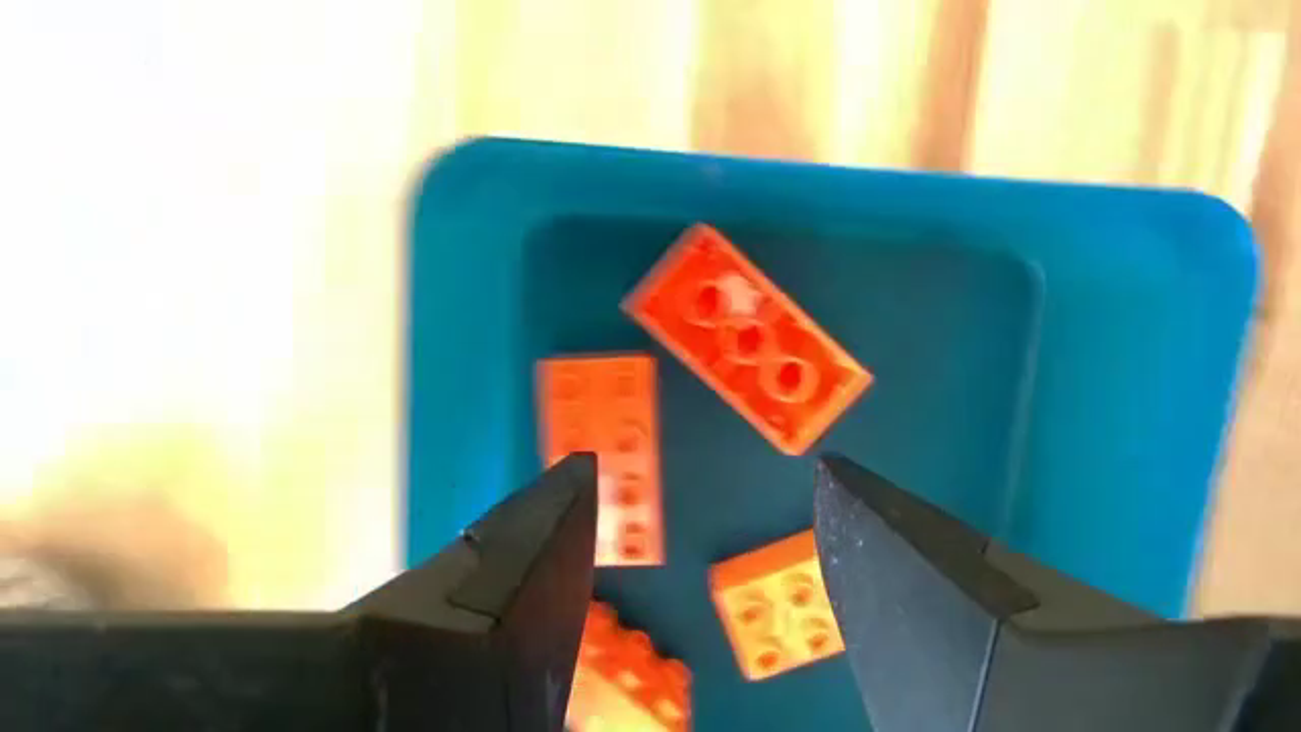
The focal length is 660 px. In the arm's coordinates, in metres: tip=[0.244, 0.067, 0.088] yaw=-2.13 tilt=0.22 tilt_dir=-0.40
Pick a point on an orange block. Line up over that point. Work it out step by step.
Orange block: at (706, 303)
Where the gripper would land: (699, 391)
Error right in the picture ≈ 0.001 m
Error up in the picture ≈ 0.028 m
Picture right, in the arm's axes = (cos(yaw), sin(yaw)) = (cos(-2.13), sin(-2.13)) = (-0.531, -0.848)
Picture up, in the arm's axes = (-sin(yaw), cos(yaw)) = (0.848, -0.531)
Move = error right * picture right + error up * picture up = 0.001 * (-0.531, -0.848) + 0.028 * (0.848, -0.531) = (0.023, -0.016) m
New position = tip + move = (0.244, 0.067) + (0.023, -0.016) = (0.267, 0.051) m
Length of the move = sqrt(0.023^2 + (-0.016)^2) = 0.028 m
Lined up before the move (within 0.02 m)? 0.028 >= 0.02, so no
